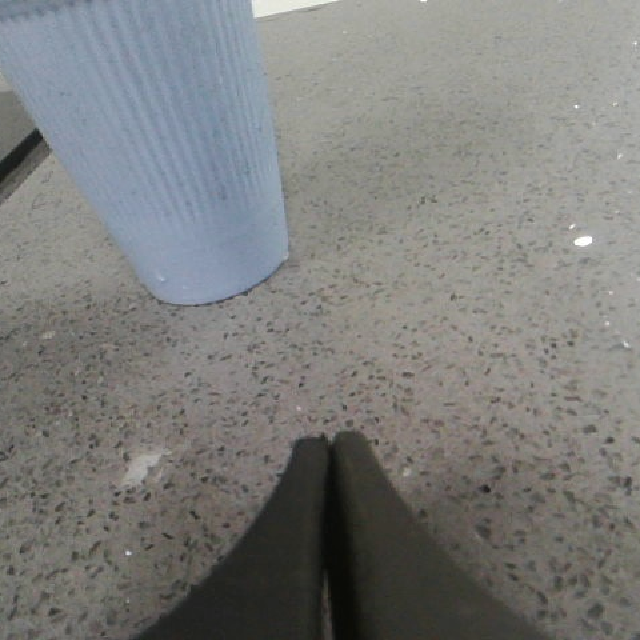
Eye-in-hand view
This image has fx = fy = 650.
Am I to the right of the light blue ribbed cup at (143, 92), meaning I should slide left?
yes
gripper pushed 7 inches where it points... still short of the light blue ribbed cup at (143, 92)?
no
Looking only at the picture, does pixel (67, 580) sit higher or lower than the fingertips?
lower
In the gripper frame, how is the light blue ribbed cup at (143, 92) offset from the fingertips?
2.0 inches to the left, 2.5 inches up, 3.4 inches forward
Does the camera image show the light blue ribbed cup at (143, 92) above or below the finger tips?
above
